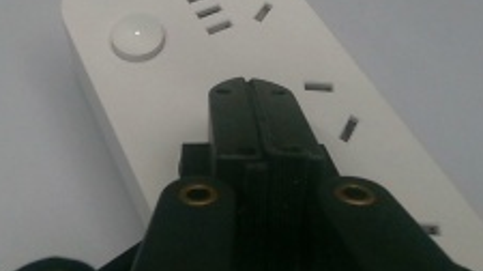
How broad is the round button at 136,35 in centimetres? Roughly 1.4 cm
